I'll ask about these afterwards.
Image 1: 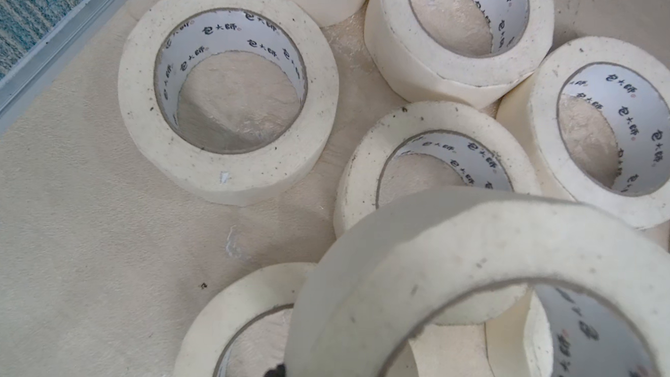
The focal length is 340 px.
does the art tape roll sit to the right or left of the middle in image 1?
left
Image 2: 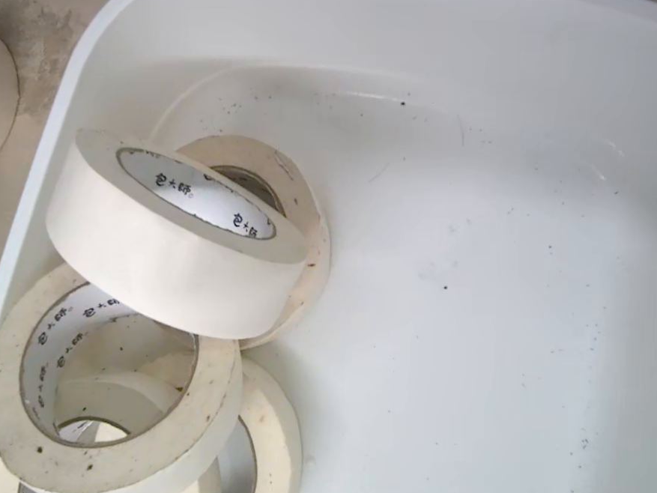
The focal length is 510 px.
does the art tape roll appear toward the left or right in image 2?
left
